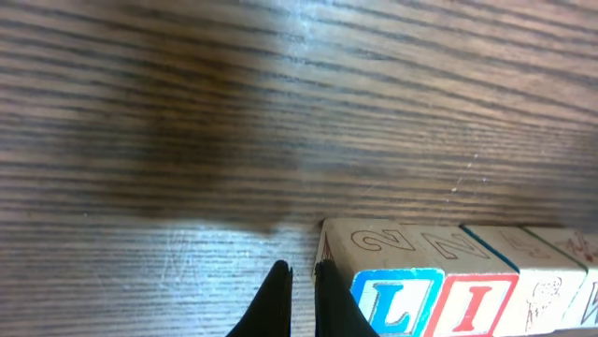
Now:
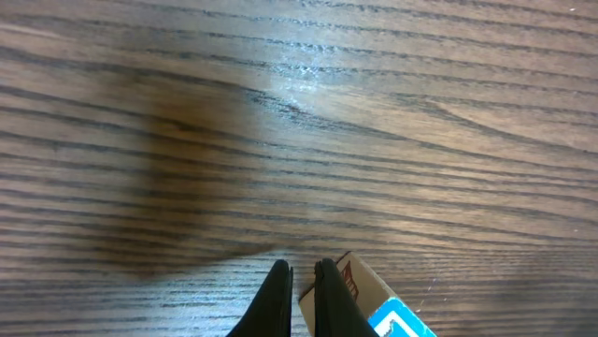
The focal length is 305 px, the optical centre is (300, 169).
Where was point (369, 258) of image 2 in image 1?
[407, 123]
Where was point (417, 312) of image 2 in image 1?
[452, 191]
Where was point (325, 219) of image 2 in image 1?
[360, 69]
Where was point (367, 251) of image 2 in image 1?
[406, 114]
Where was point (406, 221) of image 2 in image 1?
[453, 80]
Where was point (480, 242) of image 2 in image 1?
[533, 116]
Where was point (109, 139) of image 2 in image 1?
out of view
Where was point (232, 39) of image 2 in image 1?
out of view
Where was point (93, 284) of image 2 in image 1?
[97, 128]
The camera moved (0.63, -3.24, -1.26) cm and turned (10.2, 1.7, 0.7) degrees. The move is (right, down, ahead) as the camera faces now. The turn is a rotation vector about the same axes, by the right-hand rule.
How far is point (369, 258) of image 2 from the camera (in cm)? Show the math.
In image 1: (407, 123)
Lens distortion: small
With the camera's turn undone = (407, 123) rotated by (-10.2, -1.7, -0.7) degrees = (396, 177)
Parallax in y = 177 − 258 = -81 px
Pixels from centre = 177 − 169 = 8 px
Depth = (focal length × move down − pixels from centre × move ahead) ÷ parallax = (305 × (-3.24) − 8 × (-1.26)) ÷ (-81) = (-988.2 − (-10.08)) ÷ (-81) = -978.12 ÷ (-81) = 12.1 cm
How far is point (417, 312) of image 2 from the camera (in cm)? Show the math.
In image 1: (452, 191)
Lens distortion: small
With the camera's turn undone = (452, 191) rotated by (-10.2, -1.7, -0.7) degrees = (446, 244)
Parallax in y = 244 − 312 = -68 px
Pixels from centre = 244 − 169 = 75 px
Depth = (focal length × move down − pixels from centre × move ahead) ÷ parallax = (305 × (-3.24) − 75 × (-1.26)) ÷ (-68) = (-988.2 − (-94.5)) ÷ (-68) = -893.7 ÷ (-68) = 13.1 cm
